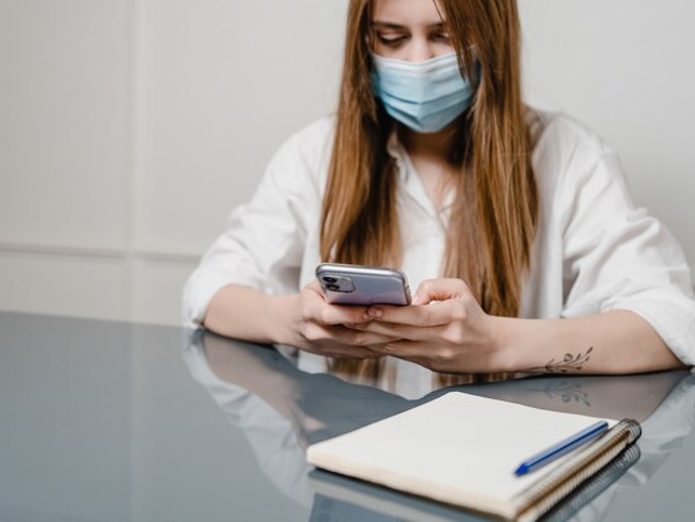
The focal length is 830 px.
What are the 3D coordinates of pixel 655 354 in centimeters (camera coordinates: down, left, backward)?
(12, -40, -107)

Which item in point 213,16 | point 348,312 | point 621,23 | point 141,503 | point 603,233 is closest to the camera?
point 141,503

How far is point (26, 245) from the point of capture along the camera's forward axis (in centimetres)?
236

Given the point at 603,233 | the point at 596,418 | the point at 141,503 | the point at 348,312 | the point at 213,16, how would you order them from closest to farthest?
the point at 141,503
the point at 596,418
the point at 348,312
the point at 603,233
the point at 213,16

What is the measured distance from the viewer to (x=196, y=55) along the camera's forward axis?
6.91 ft

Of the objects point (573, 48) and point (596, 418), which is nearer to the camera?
point (596, 418)

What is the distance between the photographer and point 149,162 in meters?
2.20

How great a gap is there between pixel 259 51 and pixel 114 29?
1.43 ft

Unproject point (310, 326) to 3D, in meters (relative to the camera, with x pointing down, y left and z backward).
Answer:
(0.08, 0.05, -1.04)

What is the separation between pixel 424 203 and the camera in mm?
1403

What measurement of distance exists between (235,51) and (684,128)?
1056 mm

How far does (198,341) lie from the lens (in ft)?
3.97

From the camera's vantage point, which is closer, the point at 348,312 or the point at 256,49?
the point at 348,312

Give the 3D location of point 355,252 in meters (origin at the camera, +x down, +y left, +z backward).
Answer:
(-0.01, -0.01, -1.38)

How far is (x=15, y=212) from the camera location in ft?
7.76

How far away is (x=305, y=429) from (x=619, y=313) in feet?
1.74

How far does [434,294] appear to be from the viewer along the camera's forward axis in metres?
0.99

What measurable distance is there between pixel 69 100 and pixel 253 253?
107 cm

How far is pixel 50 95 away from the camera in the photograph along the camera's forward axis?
2284mm

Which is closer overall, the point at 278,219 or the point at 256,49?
the point at 278,219

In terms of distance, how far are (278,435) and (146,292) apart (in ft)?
5.19

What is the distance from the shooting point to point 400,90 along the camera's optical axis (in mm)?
1307

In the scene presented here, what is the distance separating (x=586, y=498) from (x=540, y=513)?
63 mm
